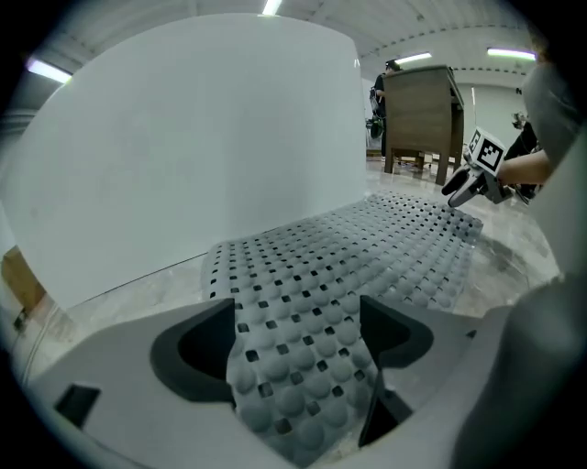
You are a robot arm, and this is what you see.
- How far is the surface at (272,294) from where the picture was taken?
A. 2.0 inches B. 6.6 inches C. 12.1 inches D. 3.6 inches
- B
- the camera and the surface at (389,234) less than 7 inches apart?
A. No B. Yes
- A
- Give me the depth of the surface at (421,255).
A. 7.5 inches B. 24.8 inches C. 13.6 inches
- A
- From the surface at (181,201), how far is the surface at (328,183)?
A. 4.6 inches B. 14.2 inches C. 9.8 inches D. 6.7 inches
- B
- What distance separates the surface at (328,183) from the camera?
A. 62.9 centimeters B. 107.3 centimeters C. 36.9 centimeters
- C
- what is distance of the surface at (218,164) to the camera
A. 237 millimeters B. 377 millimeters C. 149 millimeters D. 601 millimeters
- A
